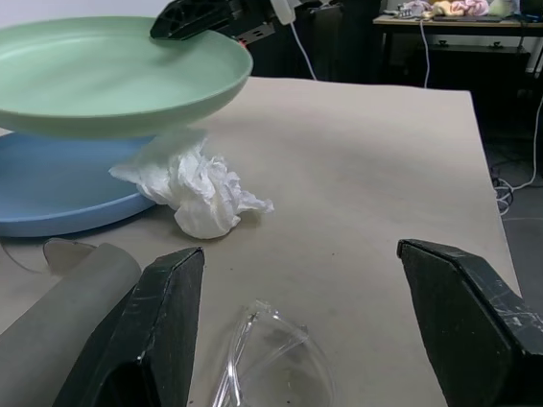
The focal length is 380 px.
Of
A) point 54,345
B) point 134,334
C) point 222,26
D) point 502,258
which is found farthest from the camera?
point 222,26

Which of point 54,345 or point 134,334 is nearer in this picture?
point 134,334

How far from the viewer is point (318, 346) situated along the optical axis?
166 millimetres

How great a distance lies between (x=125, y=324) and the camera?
6.2 centimetres

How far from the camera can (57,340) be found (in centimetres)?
14.0

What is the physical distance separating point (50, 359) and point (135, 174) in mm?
132

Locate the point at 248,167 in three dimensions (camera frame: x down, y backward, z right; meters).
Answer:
(-0.030, -0.319, -0.019)

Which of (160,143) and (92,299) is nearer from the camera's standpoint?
(92,299)

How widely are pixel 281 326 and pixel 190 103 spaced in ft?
0.427

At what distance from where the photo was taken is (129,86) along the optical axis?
0.285 meters

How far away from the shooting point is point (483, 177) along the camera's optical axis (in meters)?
0.310

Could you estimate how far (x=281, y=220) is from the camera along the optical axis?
0.827 feet

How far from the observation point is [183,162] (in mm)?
234

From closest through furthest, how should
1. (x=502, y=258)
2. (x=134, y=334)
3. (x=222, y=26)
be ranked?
(x=134, y=334), (x=502, y=258), (x=222, y=26)

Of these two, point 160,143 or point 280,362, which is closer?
point 280,362

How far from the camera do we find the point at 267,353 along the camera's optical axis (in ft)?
0.532

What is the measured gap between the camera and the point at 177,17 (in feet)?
0.939

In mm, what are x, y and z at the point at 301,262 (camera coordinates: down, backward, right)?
(34, -216, 17)

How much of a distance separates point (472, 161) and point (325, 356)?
0.255 m

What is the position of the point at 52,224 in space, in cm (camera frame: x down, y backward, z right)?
(1.3, -23.0, -13.6)

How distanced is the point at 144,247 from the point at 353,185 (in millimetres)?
161

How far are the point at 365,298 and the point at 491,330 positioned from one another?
13.2 centimetres

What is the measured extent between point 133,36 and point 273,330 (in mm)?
270
